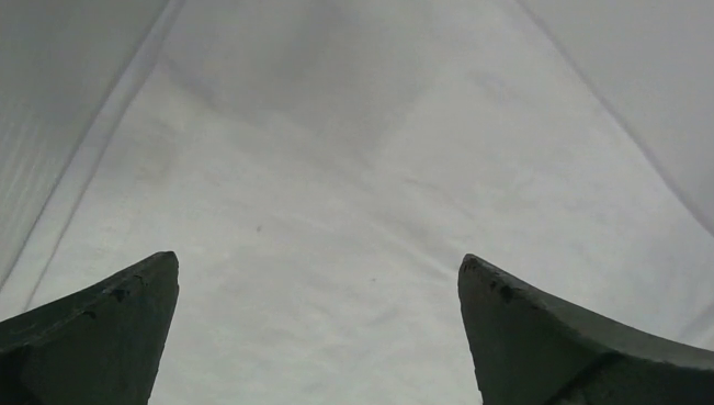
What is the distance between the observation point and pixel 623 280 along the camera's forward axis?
0.31m

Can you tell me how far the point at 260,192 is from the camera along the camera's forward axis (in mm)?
198

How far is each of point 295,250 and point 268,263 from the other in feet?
0.05

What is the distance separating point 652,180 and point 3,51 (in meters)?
0.31

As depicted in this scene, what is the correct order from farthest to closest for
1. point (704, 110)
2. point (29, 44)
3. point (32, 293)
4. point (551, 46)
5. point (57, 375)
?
point (704, 110)
point (551, 46)
point (32, 293)
point (29, 44)
point (57, 375)

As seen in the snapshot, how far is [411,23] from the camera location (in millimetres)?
188

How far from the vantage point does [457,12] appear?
7.56 inches

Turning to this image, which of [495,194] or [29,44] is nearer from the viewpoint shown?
[29,44]

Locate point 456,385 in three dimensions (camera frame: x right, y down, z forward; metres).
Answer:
(0.063, 0.116, 0.304)

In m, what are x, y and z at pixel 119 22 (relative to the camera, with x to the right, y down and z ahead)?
(-0.080, -0.061, 0.152)

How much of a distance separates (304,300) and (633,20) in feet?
0.66

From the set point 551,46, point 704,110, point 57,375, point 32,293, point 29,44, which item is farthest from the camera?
point 704,110

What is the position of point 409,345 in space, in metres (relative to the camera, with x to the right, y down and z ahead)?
(0.030, 0.081, 0.272)

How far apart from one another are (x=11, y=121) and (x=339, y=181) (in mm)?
126

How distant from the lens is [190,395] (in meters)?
0.23

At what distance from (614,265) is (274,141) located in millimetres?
230

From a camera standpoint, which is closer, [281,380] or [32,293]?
[32,293]

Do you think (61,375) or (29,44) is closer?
(61,375)

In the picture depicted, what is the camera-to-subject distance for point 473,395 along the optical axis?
1.031 feet

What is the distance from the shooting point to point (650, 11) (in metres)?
0.22

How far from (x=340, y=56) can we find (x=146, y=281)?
4.40 inches

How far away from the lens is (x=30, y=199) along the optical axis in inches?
6.56

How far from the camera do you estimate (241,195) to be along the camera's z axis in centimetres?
19.6
